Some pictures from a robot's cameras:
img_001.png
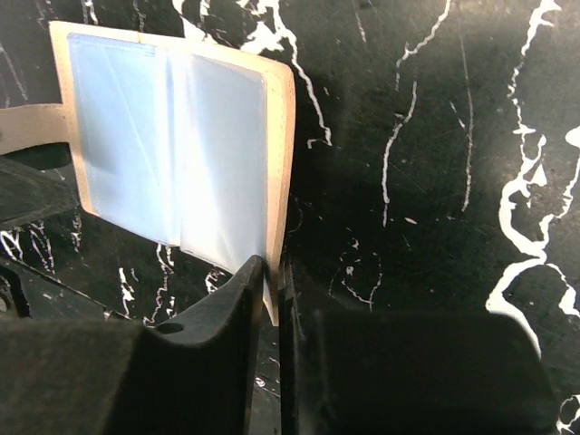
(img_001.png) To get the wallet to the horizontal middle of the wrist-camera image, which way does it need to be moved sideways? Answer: Right
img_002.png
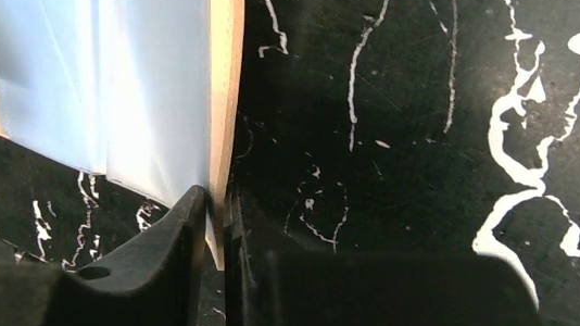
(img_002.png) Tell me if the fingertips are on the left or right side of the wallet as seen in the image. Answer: Right
